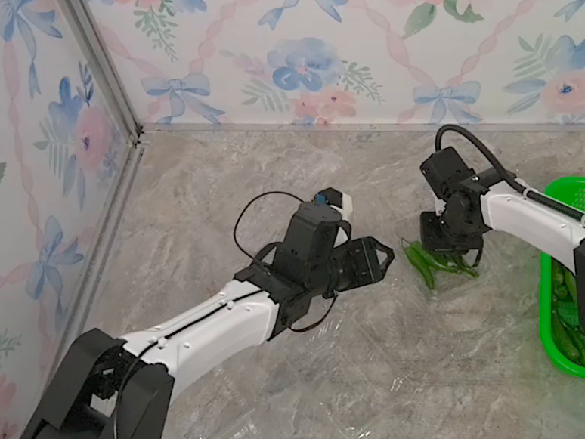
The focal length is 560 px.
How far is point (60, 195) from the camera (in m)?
1.010
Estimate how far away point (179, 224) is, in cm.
107.4
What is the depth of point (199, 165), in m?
1.167
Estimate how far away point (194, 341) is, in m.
0.520
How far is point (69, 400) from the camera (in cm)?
45.5
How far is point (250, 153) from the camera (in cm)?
118.9
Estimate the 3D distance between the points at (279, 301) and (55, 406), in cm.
23.5
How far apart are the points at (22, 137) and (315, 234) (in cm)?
53.8
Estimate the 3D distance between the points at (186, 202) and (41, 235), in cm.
25.9
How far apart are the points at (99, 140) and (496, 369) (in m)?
0.876
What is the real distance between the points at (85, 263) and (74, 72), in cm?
36.1
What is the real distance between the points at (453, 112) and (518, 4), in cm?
28.1
